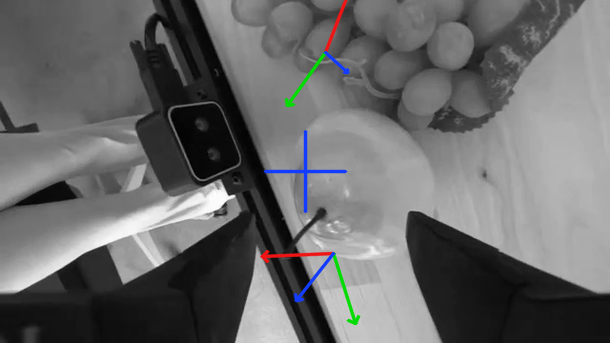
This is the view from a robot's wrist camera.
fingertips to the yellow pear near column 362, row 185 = 1.8 cm
